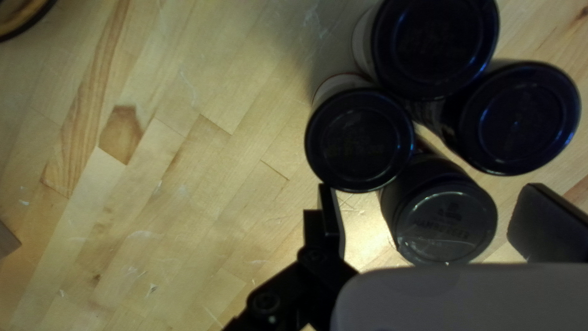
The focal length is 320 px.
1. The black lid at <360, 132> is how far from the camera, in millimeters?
127 millimeters
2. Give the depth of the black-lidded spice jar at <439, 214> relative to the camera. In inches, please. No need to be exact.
5 inches
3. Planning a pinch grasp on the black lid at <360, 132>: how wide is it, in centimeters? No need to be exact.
4 centimeters
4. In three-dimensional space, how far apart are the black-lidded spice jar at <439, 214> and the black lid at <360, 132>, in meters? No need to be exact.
0.05 meters
